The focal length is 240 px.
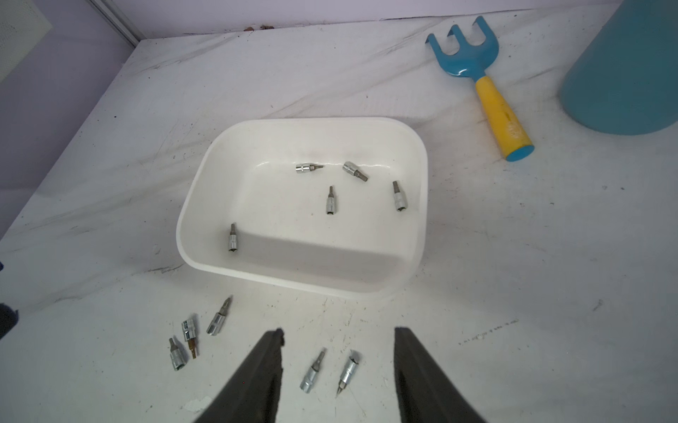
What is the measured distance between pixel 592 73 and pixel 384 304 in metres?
0.286

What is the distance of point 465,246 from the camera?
23.8 centimetres

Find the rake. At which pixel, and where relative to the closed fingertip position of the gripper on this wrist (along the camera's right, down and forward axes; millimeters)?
(476, 66), offset (173, -211, 194)

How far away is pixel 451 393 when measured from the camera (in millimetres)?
62

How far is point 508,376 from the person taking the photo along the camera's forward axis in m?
0.194

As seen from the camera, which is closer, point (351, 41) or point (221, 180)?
point (221, 180)

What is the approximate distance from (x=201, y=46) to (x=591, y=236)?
26.78 inches

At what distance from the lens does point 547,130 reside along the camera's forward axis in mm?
261

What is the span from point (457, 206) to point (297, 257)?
0.601 feet

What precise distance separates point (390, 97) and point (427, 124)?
68 mm

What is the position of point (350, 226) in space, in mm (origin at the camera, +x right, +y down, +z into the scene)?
(18, 21, 270)

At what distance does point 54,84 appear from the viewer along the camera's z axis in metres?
0.478

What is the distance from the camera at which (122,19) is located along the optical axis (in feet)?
1.789

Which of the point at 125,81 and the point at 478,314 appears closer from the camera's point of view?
the point at 478,314

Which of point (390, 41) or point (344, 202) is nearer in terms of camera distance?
point (344, 202)

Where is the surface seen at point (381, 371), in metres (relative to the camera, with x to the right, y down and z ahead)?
(0.042, 0.140, 0.216)

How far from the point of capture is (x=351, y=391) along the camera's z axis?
0.705 ft

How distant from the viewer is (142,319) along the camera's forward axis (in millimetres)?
293
